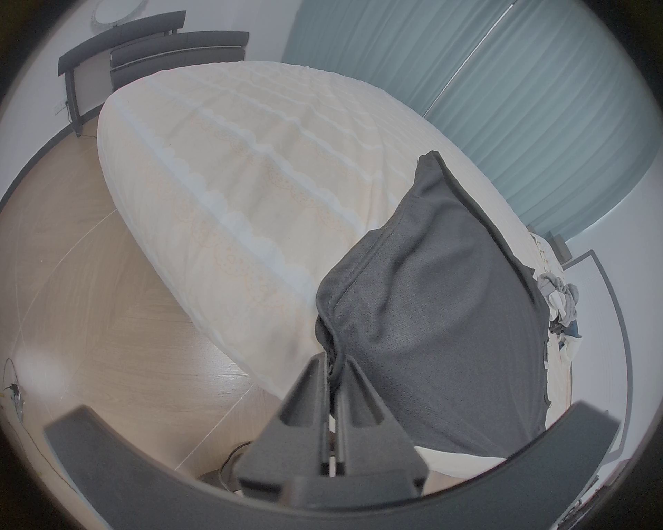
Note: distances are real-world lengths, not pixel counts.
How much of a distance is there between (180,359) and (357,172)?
1.857ft

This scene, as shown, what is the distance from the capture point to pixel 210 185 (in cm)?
11.4

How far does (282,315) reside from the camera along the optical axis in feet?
0.34

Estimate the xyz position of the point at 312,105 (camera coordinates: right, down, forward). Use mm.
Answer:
(-32, -277, 246)

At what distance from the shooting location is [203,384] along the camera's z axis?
0.34 metres

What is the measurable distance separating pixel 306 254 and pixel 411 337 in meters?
0.10

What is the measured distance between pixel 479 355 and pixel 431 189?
21.3cm

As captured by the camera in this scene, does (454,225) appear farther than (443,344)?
Yes

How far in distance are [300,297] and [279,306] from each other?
0.046 feet

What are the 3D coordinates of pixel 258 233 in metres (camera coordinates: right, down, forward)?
(-0.049, -0.021, 0.115)

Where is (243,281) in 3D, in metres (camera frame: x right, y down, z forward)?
(-0.053, 0.010, 0.102)

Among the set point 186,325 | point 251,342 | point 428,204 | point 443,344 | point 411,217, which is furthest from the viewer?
point 186,325

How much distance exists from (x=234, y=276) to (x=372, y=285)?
0.297 ft

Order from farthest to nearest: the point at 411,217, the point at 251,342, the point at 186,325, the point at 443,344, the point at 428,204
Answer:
1. the point at 186,325
2. the point at 428,204
3. the point at 411,217
4. the point at 443,344
5. the point at 251,342

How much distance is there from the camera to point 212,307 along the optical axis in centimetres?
10.0

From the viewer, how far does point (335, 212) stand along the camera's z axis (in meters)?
0.15

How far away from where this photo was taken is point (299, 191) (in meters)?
0.14

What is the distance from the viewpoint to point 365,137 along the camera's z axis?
250 mm

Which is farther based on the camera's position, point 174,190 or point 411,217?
point 411,217

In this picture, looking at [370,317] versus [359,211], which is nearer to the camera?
[370,317]

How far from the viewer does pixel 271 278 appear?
0.11 m

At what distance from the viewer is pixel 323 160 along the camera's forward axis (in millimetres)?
178

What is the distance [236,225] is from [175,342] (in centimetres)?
47.9
